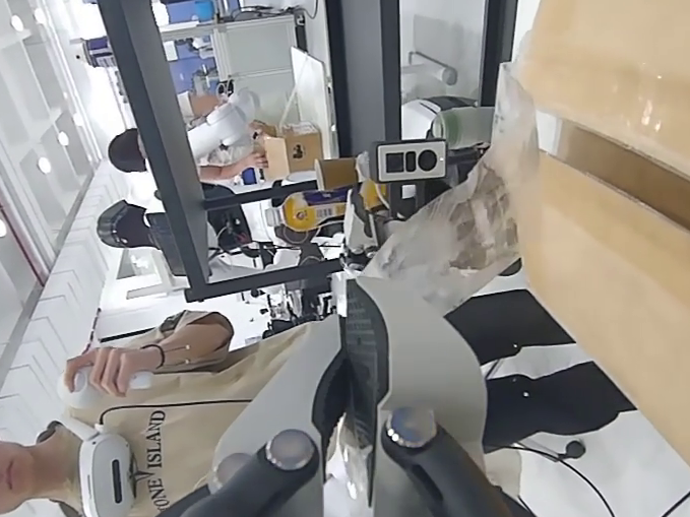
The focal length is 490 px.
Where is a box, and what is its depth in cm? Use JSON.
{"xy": [293, 150], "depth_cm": 175.2}
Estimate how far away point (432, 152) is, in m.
0.424
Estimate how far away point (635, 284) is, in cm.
20.8
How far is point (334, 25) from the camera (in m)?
0.866
